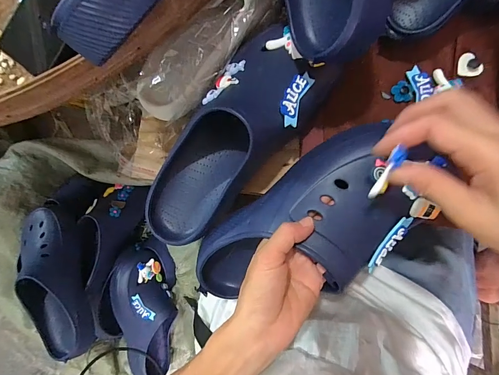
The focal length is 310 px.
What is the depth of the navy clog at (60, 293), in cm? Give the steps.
Edge pixels: (37, 208), (63, 361)
Actual size ≈ 31.4 cm
Size in pixels = √((63 − 37)² + (361 − 208)²) = 155 px
Depth = focal length × actual size ÷ size in pixels = 310 × 31.4 ÷ 155 = 62.8 cm
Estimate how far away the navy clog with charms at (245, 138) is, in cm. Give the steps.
Edge pixels: (293, 58), (163, 241)
Actual size ≈ 26.1 cm
Size in pixels = √((293 − 163)² + (241 − 58)²) = 224 px
Depth = focal length × actual size ÷ size in pixels = 310 × 26.1 ÷ 224 = 36.1 cm
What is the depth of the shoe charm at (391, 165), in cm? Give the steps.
Edge pixels: (404, 146), (369, 198)
Actual size ≈ 4.6 cm
Size in pixels = √((404 − 369)² + (198 − 146)²) = 63 px
Depth = focal length × actual size ÷ size in pixels = 310 × 4.6 ÷ 63 = 22.6 cm
